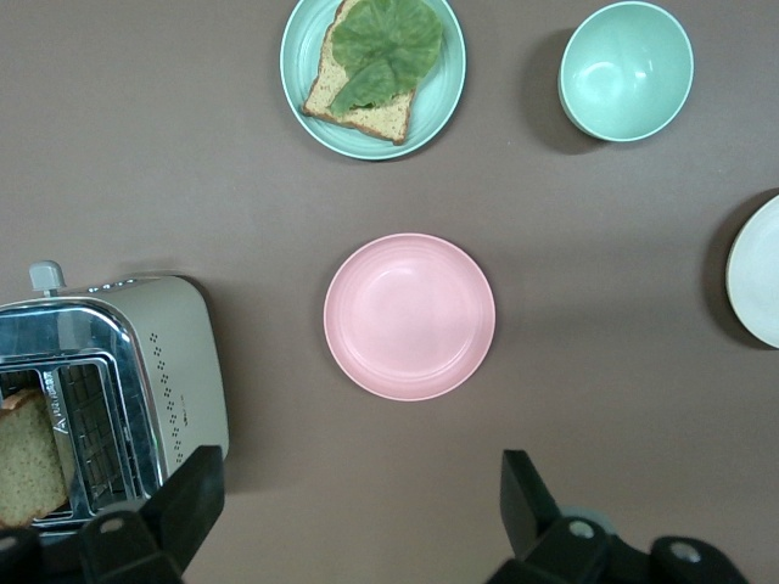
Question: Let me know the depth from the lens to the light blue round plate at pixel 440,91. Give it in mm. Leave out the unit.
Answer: 517

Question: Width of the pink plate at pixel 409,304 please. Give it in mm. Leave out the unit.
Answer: 199

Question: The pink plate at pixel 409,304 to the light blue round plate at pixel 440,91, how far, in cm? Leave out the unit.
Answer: 24.2

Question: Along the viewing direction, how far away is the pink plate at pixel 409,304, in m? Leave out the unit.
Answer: 0.563

